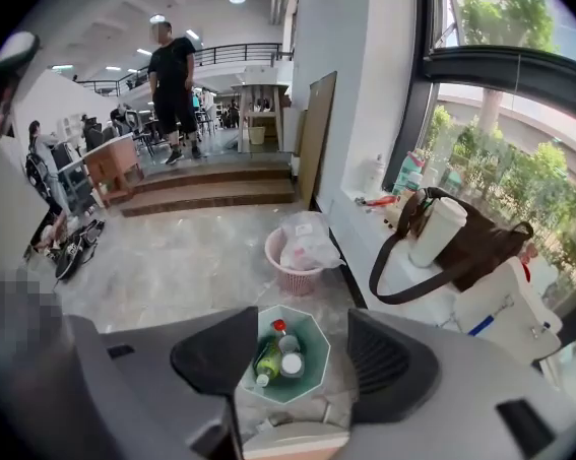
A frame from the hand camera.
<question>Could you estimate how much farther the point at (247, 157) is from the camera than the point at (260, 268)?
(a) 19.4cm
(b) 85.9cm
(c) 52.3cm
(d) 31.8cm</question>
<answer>(b)</answer>
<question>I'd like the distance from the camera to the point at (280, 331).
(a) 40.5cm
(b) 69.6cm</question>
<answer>(a)</answer>
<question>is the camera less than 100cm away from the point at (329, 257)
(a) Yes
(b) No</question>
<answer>(a)</answer>
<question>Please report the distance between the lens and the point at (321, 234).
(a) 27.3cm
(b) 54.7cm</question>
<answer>(b)</answer>
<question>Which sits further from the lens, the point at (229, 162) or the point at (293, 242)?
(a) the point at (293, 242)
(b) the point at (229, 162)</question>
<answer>(b)</answer>
